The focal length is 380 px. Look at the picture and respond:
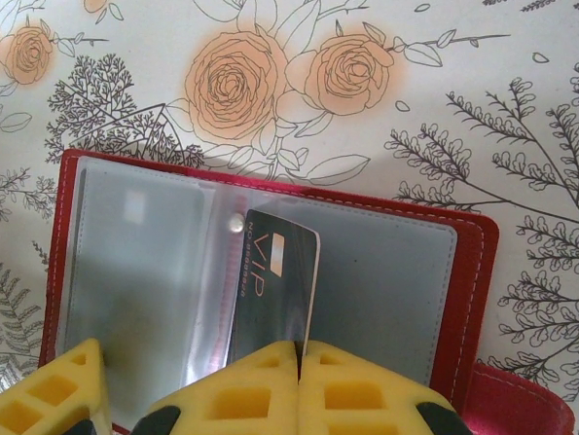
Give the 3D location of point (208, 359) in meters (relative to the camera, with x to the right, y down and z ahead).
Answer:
(-0.028, 0.049, 0.132)

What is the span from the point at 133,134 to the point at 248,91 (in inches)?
2.01

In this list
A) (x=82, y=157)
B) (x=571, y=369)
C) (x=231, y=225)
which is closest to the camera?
(x=571, y=369)

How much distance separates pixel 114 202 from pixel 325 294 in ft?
0.27

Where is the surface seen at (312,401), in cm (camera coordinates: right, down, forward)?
(0.4, 3.1, 6.5)

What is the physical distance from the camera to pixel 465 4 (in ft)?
0.35

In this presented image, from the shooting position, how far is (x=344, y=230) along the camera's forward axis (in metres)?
0.12

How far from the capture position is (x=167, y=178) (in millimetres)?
133

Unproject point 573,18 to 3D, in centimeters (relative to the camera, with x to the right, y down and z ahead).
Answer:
(7.6, -5.3, 9.9)

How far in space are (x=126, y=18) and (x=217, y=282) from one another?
4.40 inches

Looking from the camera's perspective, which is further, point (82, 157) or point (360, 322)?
point (82, 157)

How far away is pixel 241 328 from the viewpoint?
12.4 centimetres

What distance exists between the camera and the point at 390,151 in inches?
4.53

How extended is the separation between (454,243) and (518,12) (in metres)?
0.07

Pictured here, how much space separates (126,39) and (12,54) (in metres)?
0.07

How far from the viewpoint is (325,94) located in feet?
0.40

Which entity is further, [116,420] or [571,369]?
[116,420]

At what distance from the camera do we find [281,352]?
0.08 m

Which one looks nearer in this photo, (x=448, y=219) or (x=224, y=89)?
(x=448, y=219)

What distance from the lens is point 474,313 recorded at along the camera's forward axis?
0.10m

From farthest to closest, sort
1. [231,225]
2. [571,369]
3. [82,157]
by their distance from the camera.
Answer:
[82,157] → [231,225] → [571,369]

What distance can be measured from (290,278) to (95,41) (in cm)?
13.3

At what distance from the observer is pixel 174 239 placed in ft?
0.43
